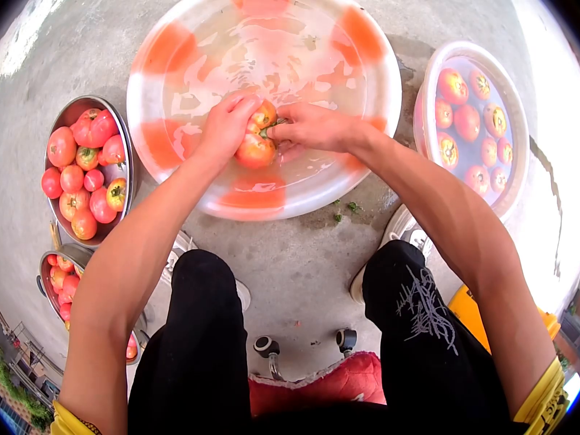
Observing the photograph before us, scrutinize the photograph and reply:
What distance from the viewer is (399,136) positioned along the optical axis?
386 millimetres

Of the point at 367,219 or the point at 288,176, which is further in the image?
the point at 367,219

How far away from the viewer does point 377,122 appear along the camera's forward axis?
0.277 metres

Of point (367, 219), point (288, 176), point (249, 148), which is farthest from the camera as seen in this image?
point (367, 219)

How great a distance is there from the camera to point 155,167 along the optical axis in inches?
10.26

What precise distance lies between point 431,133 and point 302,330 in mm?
515

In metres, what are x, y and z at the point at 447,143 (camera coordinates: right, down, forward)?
(0.275, -0.131, 0.303)

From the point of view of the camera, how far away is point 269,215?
0.292 metres

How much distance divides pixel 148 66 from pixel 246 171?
0.233 m

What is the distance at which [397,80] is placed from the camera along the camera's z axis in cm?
24.6

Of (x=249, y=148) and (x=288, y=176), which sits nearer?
(x=249, y=148)

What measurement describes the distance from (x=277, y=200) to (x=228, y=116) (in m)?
0.129

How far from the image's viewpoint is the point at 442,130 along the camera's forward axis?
0.314 metres

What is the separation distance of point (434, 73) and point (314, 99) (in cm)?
20.2

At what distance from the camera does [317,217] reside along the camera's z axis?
424 mm

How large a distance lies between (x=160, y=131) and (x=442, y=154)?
45.9 cm

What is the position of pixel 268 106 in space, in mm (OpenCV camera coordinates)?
(-28, -153, 281)

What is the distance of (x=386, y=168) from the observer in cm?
22.4

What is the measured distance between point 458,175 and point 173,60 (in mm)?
548

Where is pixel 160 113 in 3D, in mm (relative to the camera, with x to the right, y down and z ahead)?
(-197, -162, 274)

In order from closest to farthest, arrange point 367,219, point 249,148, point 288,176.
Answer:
point 249,148 < point 288,176 < point 367,219

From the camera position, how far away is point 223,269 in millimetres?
323
